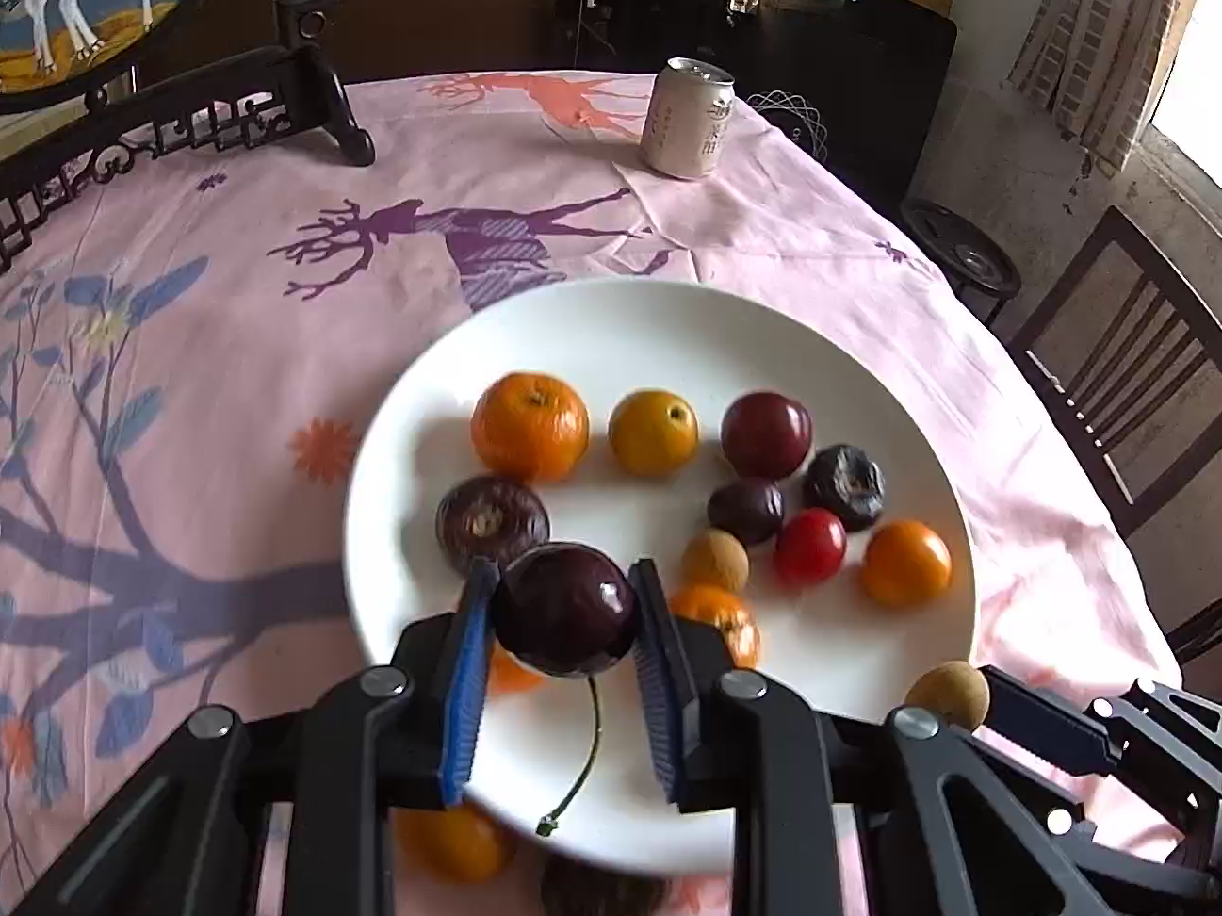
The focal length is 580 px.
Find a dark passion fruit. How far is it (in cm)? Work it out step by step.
Location: (494, 519)
Edge pixels: (439, 547), (538, 497)
Size in pixels = sqrt((538 - 439)^2 + (547 - 497)^2) = 111 px
Real size: about 3.9 cm
Distance from the camera = focal length * real size / size in pixels = 580 * 3.9 / 111 = 20.4 cm
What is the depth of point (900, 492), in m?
0.24
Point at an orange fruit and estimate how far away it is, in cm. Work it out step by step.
Location: (530, 426)
Edge pixels: (475, 410), (587, 443)
Size in pixels = sqrt((587 - 475)^2 + (443 - 410)^2) = 117 px
Real size: about 4.4 cm
Distance from the camera = focal length * real size / size in pixels = 580 * 4.4 / 117 = 21.8 cm
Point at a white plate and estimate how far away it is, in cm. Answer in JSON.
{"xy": [614, 336], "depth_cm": 27.4}
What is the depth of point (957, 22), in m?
0.96
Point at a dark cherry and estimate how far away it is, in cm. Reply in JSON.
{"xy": [562, 604], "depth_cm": 10.4}
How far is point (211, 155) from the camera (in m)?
0.39
